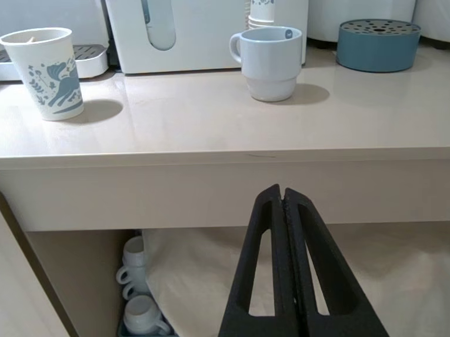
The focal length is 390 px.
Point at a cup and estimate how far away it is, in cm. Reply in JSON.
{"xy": [265, 47], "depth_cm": 43.6}
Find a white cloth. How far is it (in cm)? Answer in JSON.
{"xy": [438, 269], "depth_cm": 65.7}
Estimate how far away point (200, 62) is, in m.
0.574
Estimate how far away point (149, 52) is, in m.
0.560
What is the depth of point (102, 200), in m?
0.430
